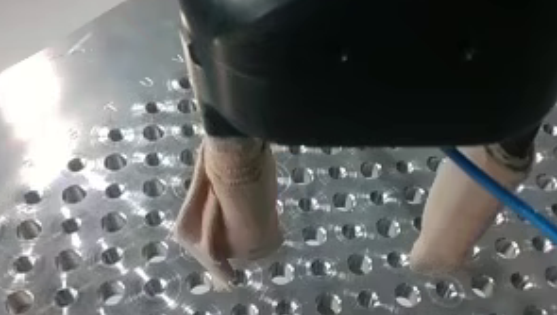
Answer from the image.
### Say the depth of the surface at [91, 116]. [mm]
246

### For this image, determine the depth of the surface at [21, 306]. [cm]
19.0

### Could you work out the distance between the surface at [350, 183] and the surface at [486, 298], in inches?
2.7

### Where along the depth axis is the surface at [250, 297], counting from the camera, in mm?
194

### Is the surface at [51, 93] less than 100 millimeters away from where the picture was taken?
no

